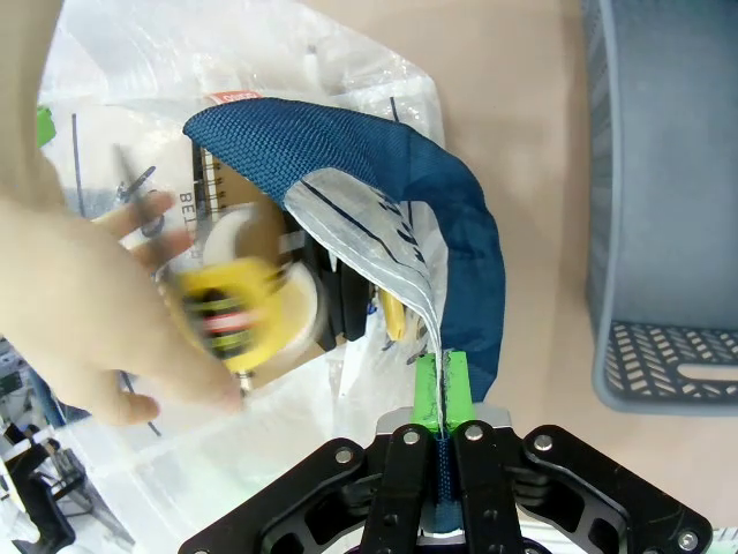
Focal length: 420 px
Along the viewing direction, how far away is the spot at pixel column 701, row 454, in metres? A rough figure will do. The spot at pixel column 701, row 454 lies at roughly 0.33 m from the camera.
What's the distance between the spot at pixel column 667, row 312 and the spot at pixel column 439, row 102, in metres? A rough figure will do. In the real scene, the spot at pixel column 667, row 312 and the spot at pixel column 439, row 102 are separated by 0.27 m, point to point.
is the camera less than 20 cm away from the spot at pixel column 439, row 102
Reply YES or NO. NO
